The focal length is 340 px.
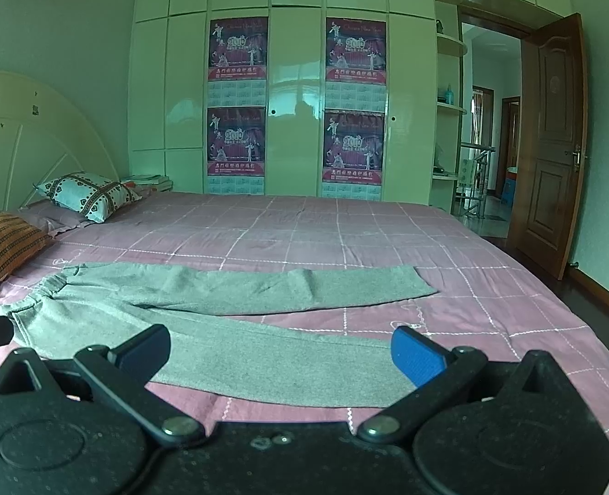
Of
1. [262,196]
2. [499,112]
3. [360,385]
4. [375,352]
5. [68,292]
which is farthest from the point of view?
[499,112]

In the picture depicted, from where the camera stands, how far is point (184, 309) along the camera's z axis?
0.64m

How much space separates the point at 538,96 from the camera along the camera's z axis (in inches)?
88.10

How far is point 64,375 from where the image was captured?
75mm

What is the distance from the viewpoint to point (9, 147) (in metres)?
1.01

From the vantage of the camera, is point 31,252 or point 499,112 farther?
point 499,112

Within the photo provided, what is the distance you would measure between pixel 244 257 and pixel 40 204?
1.09 metres

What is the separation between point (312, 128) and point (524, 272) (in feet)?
5.28

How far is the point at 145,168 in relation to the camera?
2.18 meters

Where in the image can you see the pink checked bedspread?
(336, 235)

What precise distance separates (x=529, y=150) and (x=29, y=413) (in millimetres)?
3337

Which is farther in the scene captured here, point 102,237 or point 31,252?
point 102,237

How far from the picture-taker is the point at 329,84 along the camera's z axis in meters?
2.01

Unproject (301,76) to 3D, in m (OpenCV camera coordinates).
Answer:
(-0.007, -1.081, 1.993)

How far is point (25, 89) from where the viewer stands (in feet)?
3.40

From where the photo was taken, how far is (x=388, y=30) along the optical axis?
1.87 m

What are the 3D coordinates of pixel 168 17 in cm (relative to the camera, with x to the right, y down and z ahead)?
(-89.6, -157.4, 182.4)

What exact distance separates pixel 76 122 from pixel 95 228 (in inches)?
34.37
